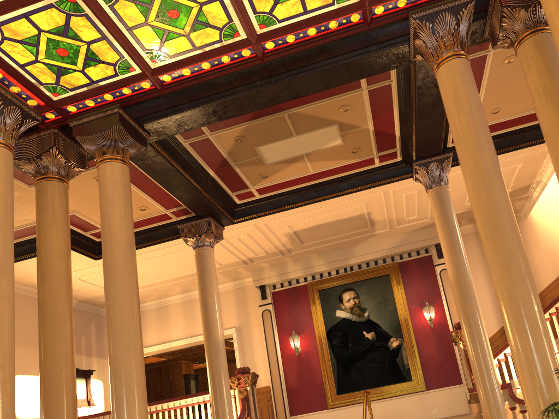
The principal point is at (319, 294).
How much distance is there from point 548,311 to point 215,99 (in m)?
6.51

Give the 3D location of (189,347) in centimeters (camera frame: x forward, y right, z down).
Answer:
(1438, -385, 161)

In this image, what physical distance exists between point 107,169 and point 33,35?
141 cm

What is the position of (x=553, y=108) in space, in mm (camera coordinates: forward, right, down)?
(4504, 2224, -1764)

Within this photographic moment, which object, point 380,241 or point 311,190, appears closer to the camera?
point 311,190

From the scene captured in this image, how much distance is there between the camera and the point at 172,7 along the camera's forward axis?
464 cm

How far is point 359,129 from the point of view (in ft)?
23.7

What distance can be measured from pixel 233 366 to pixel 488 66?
15029mm

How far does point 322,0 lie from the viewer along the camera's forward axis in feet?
16.0

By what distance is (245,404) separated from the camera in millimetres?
8978

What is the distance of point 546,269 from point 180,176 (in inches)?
374

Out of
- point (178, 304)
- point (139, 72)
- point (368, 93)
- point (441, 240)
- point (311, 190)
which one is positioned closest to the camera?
point (139, 72)

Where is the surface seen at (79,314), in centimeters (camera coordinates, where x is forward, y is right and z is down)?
(1304, -652, 56)

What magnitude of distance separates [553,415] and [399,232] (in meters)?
9.04

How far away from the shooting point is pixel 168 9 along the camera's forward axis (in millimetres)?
4643

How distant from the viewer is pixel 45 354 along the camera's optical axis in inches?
199

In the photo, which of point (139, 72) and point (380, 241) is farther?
point (380, 241)

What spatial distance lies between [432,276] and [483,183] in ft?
26.9

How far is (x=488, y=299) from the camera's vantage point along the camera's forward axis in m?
12.3

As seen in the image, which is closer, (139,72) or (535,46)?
(535,46)

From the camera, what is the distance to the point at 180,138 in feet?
21.8

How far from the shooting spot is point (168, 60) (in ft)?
17.3

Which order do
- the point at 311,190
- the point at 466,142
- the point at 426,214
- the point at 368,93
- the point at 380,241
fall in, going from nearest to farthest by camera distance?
the point at 466,142, the point at 368,93, the point at 311,190, the point at 426,214, the point at 380,241
